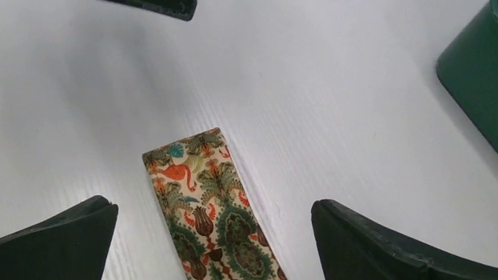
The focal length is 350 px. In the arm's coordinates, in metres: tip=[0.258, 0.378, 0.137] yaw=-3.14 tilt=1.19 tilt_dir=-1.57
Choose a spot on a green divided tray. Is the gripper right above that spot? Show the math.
Green divided tray: pixel (497, 69)
Where the gripper would land: (211, 230)
Error right in the image ≈ 0.205 m
Error up in the image ≈ 0.115 m
Image right, in the arm's axes = (cos(yaw), sin(yaw)) = (cos(-3.14), sin(-3.14)) = (-1.000, -0.002)
Image up, in the arm's axes = (-sin(yaw), cos(yaw)) = (0.002, -1.000)
Move = error right · image right + error up · image up = 0.205 · (-1.000, -0.002) + 0.115 · (0.002, -1.000) = (-0.205, -0.115) m
Target = tip + move = (0.258, 0.378) + (-0.205, -0.115) = (0.053, 0.263) m
Distance to move = √((-0.205)² + (-0.115)²) = 0.235 m
Lined up (within 0.02 m)? 0.235 ≥ 0.02, so no
